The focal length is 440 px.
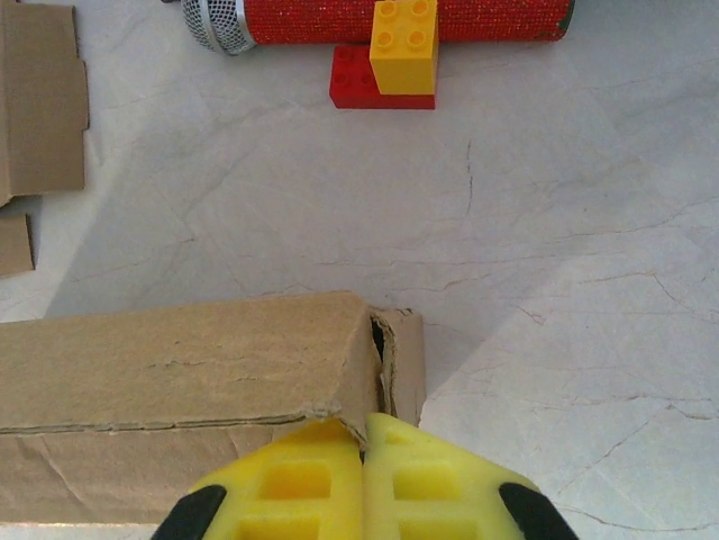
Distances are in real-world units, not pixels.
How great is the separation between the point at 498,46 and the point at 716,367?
8.54 inches

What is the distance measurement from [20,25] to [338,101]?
261 mm

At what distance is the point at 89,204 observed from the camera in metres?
0.321

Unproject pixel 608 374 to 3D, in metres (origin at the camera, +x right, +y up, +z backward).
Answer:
(0.139, -0.056, -0.240)

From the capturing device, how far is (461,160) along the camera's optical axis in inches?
10.51

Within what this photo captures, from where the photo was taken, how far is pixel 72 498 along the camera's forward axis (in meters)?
0.116

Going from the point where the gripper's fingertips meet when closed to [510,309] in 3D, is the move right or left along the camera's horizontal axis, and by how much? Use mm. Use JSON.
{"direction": "right", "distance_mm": 88}

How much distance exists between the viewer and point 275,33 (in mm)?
269

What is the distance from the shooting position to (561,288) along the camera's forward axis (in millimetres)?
249

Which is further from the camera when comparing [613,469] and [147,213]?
[147,213]

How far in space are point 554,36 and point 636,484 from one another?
248 millimetres

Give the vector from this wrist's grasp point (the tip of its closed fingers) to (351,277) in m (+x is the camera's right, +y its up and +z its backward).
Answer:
(-0.004, 0.032, -0.182)

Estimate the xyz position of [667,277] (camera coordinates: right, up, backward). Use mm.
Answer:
(171, -3, -238)

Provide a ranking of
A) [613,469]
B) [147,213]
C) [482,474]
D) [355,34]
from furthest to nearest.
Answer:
[147,213] > [355,34] > [613,469] > [482,474]

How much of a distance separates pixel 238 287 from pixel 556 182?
206mm

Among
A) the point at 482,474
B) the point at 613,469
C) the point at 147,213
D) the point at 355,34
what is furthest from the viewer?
the point at 147,213

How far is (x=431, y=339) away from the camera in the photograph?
261 mm

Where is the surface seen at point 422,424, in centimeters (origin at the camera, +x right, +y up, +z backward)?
(4.0, -9.0, -25.8)

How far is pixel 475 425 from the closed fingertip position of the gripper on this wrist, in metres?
0.181

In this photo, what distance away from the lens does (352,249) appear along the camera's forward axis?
276mm

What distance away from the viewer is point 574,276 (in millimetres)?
248

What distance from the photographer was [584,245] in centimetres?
24.8

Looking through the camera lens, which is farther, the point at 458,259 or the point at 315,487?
the point at 458,259

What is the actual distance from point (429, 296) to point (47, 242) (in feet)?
0.927

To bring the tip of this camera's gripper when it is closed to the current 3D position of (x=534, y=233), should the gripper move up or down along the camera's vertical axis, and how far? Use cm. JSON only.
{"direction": "up", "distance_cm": 5.7}

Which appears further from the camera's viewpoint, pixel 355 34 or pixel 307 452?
pixel 355 34

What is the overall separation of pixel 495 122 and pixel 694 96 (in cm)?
10.6
